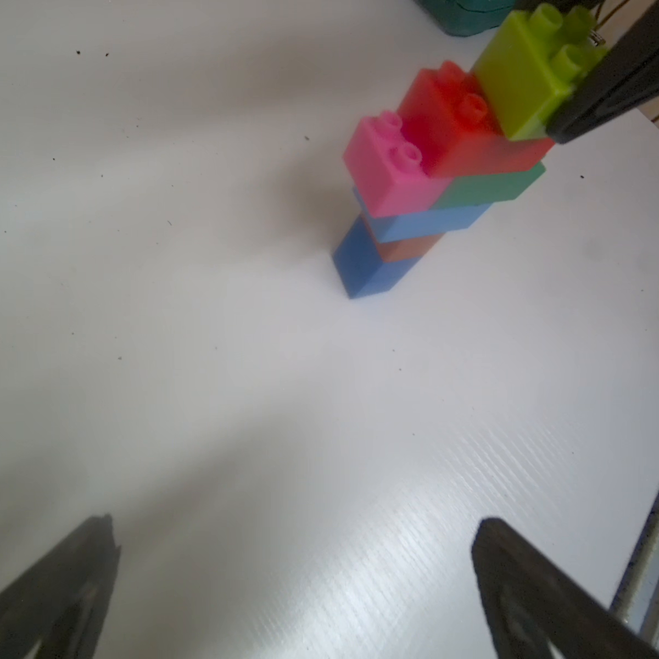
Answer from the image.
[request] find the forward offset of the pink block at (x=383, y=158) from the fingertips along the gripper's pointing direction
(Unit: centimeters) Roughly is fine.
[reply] Approximately 9 centimeters.
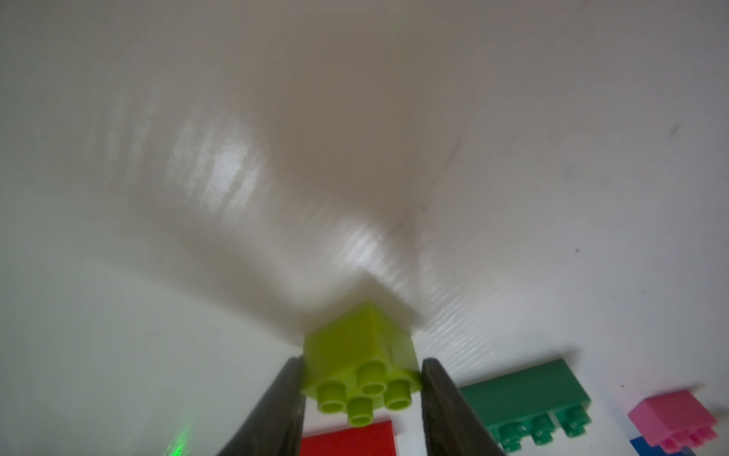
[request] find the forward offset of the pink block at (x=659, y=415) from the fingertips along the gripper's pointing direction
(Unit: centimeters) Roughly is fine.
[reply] Approximately 4 centimeters.
